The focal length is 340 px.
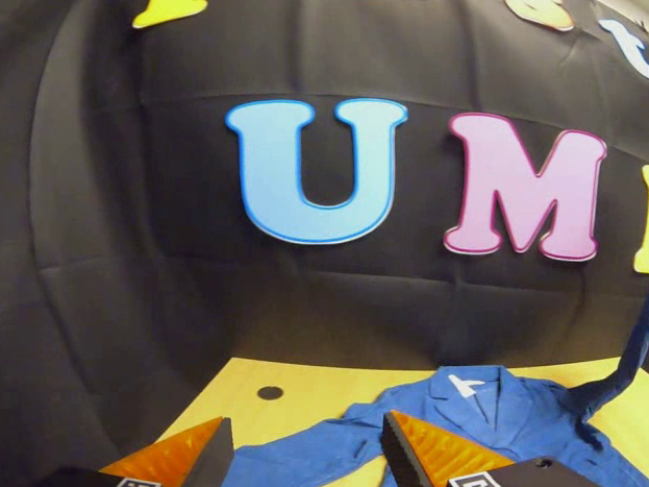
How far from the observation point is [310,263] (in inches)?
26.15

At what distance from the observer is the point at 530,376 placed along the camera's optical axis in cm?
64.1

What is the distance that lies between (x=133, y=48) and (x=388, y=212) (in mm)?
739

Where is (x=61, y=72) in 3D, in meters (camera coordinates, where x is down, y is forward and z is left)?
(-0.483, 0.493, 0.591)

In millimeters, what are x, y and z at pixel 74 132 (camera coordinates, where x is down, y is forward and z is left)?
(-308, 565, 557)

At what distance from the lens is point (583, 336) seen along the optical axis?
25.02 inches

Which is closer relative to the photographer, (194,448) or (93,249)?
(194,448)

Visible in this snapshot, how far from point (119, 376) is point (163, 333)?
174 millimetres

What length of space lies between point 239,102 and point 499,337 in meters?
0.802

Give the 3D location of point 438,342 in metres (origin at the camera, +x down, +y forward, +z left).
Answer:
(0.244, 0.682, -0.257)

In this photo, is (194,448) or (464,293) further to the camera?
(464,293)

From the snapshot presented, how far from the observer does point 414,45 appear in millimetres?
549

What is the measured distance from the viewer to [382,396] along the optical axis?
0.564 metres

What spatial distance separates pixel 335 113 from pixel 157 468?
0.635 meters

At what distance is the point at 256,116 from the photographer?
60.0 cm

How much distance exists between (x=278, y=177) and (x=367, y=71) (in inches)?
11.83

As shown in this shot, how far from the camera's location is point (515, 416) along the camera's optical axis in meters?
0.472

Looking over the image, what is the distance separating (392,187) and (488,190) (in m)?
0.191

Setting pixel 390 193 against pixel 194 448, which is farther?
pixel 390 193

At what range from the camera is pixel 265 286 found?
2.246ft

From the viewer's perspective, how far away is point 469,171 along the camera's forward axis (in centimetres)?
58.5
